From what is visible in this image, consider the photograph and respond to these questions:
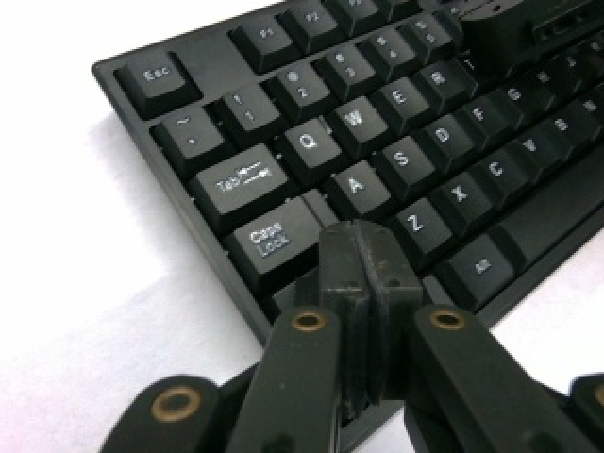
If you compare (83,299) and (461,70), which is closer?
(83,299)

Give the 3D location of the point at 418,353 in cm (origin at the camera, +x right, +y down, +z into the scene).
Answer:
(1.8, 2.0, 6.3)

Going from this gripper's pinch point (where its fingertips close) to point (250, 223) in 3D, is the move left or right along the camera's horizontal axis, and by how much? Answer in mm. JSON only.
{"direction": "left", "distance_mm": 28}

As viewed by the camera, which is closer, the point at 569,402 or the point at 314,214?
the point at 569,402

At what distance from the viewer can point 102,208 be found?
12.5cm

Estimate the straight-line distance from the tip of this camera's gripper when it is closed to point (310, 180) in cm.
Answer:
2.5

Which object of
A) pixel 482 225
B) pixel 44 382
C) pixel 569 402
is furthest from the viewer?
pixel 482 225

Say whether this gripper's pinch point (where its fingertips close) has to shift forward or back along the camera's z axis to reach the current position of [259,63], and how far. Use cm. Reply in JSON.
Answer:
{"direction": "forward", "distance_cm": 1.8}

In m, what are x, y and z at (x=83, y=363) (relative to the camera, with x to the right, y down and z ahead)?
(-0.056, 0.035, 0.107)

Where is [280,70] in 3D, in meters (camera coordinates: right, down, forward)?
(-0.007, -0.050, 0.132)

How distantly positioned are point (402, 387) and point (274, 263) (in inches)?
1.84

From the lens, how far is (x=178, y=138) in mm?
115

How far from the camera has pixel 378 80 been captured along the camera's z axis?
0.451ft

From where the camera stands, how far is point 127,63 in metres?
0.121

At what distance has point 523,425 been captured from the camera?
0.146 ft

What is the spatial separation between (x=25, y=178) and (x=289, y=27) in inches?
3.76

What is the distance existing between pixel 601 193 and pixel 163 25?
0.171m

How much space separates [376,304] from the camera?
0.234ft

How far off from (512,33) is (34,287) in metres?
0.167

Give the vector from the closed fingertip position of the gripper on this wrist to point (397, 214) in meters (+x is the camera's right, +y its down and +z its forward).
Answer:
(0.014, -0.011, 0.006)

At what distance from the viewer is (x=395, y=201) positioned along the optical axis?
0.122 m

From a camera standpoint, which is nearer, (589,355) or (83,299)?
(83,299)

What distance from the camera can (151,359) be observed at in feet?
0.362

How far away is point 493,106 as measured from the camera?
143mm

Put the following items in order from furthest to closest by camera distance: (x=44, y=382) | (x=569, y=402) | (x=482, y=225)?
(x=482, y=225)
(x=44, y=382)
(x=569, y=402)

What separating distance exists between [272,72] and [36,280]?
0.300ft

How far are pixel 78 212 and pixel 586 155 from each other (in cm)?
17.4
